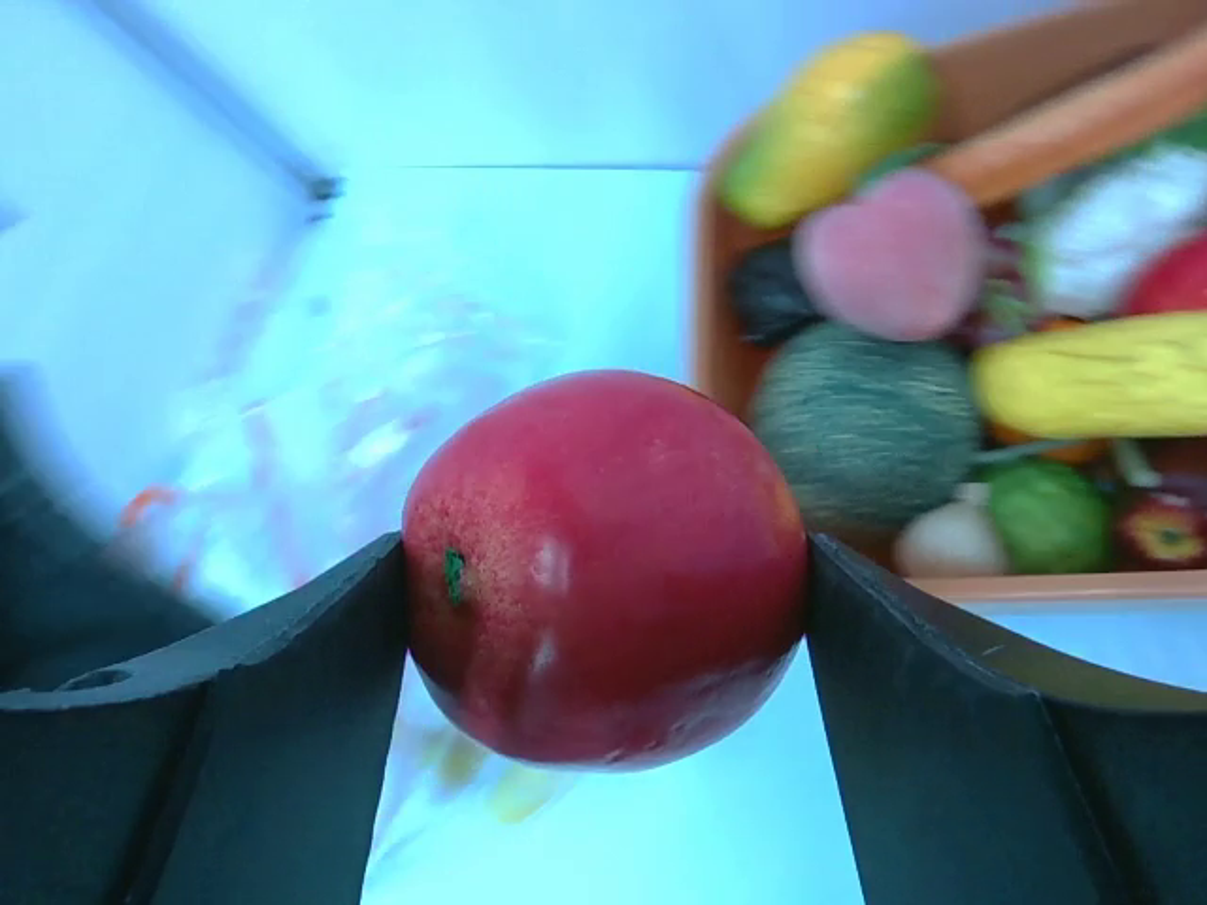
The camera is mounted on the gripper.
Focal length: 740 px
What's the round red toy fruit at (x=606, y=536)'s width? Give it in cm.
6.7 centimetres.
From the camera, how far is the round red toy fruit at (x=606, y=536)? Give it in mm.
109 millimetres.
